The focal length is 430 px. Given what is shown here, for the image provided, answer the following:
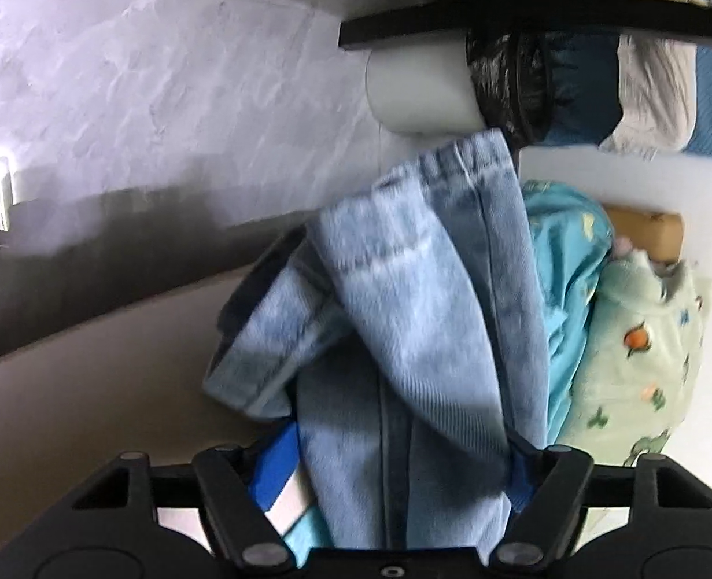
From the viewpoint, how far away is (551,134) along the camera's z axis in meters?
0.67

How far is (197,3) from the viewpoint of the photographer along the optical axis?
40.6 centimetres

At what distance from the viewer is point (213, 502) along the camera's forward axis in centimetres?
7.3

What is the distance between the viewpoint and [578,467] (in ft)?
0.27

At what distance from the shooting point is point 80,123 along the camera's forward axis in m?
0.35

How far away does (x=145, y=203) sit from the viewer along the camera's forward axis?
43.1 centimetres

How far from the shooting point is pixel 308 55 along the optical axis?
56.2cm

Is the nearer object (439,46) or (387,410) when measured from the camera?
(387,410)

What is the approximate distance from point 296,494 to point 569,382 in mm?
503

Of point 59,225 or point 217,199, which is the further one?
point 217,199

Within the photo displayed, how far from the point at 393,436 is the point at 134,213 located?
40.9cm

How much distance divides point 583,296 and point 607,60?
40.4 cm

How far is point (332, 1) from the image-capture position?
1.857 feet

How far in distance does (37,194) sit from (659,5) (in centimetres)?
67.6

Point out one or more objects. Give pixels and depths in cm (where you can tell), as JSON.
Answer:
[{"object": "jeans", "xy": [417, 336]}, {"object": "lined waste bin", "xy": [441, 87], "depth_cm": 58.5}]

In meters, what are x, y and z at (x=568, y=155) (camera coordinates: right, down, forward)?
(0.553, -0.367, 1.004)

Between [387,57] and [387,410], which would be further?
[387,57]

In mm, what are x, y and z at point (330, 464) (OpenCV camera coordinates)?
(-9, 58, 135)
